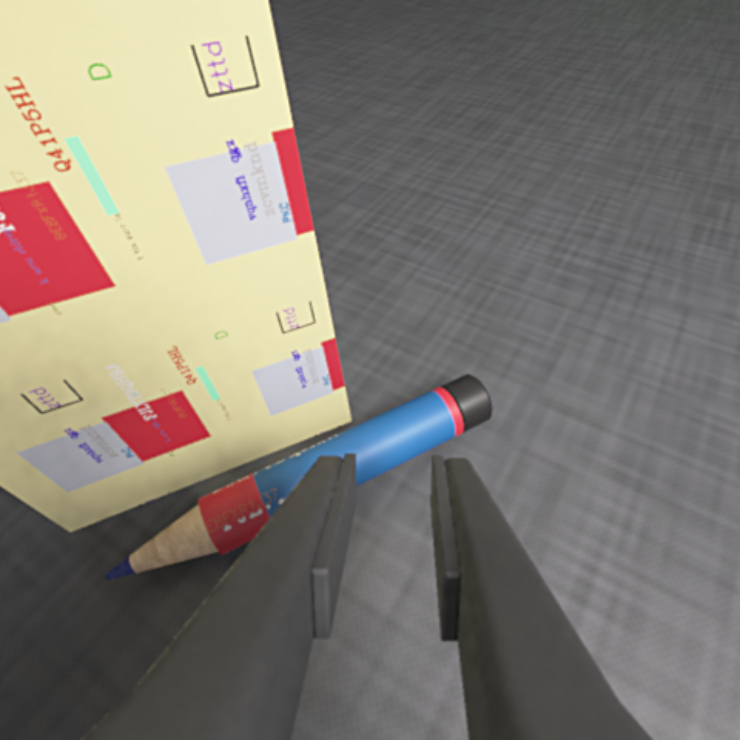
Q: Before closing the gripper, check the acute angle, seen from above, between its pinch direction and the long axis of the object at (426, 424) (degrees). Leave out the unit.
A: 30
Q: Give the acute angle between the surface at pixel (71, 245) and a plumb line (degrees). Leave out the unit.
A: 0
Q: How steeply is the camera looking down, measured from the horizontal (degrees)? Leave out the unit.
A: 50
